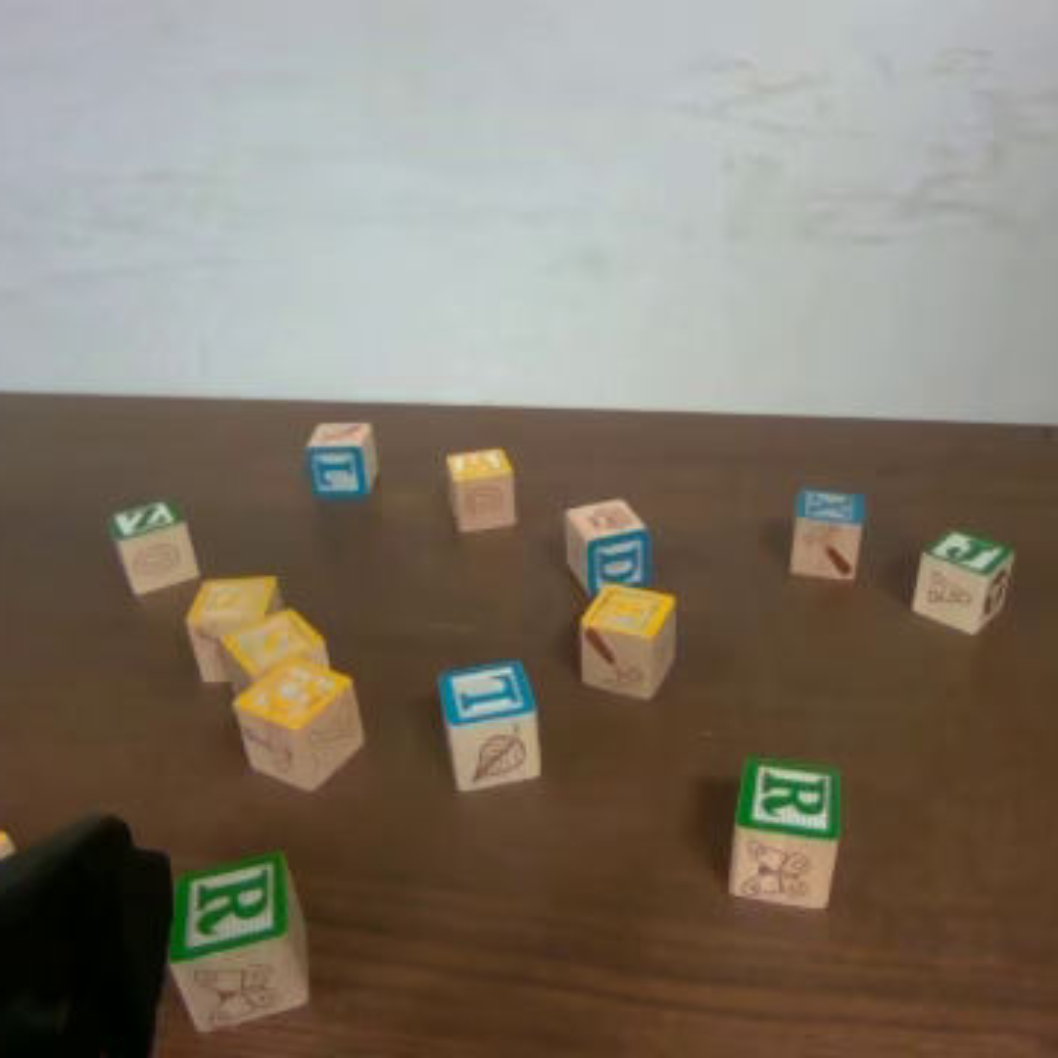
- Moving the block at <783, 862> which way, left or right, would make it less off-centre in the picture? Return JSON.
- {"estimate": "left"}
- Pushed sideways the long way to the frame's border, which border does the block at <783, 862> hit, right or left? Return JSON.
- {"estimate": "left"}
